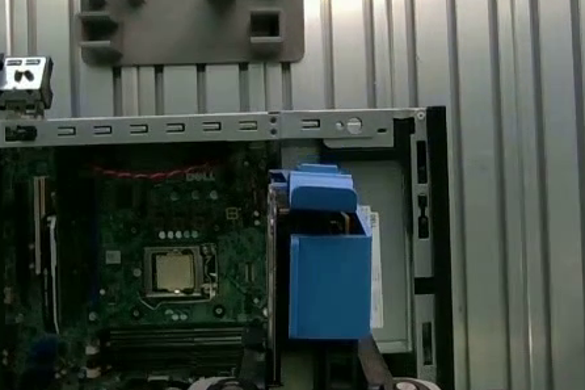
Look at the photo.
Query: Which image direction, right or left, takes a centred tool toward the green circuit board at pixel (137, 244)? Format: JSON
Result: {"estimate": "left"}
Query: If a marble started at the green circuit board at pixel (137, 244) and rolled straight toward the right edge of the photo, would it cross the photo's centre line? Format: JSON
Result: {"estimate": "yes"}
